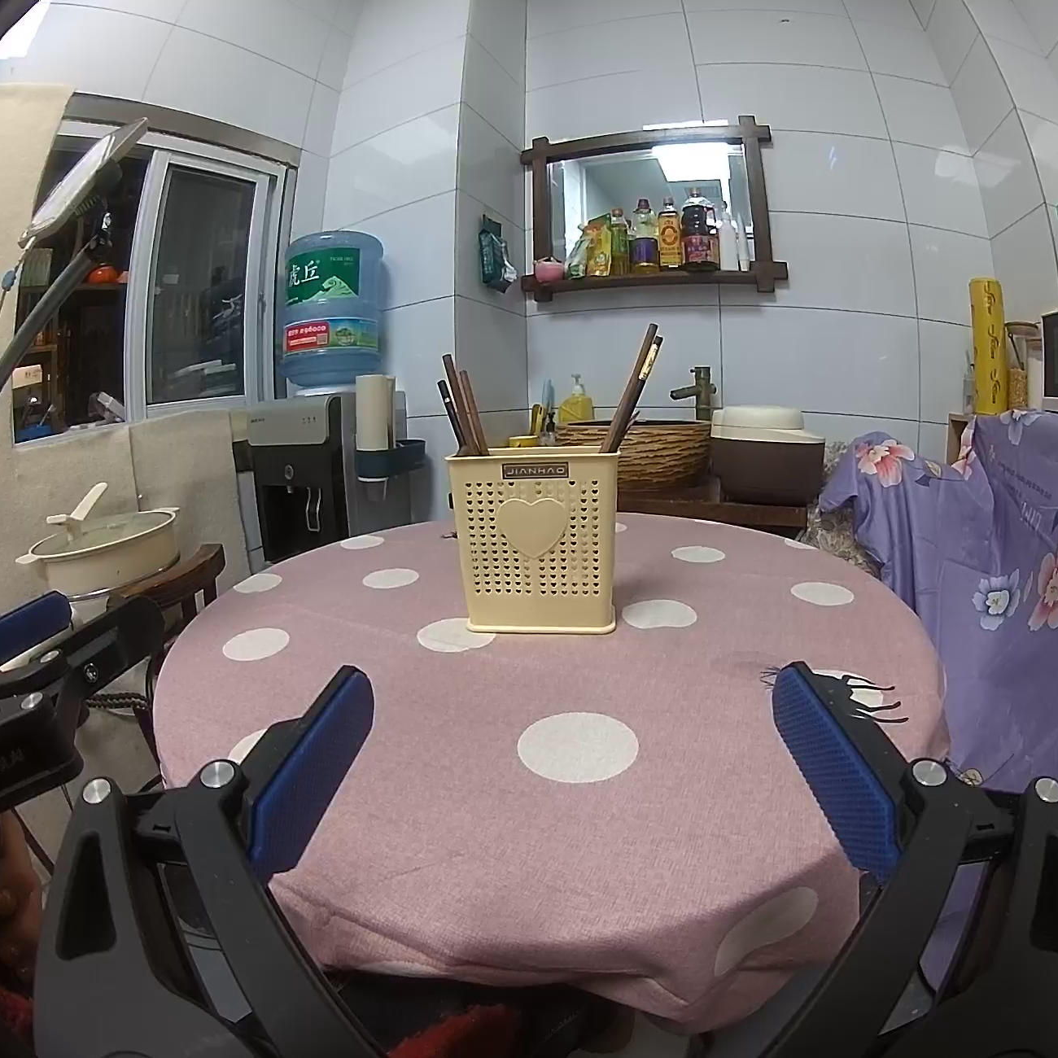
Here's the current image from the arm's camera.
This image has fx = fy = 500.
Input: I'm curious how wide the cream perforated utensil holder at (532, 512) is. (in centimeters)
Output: 13.0
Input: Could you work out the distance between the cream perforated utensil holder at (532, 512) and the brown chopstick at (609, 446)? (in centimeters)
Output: 8.4
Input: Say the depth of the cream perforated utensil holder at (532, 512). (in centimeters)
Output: 40.3
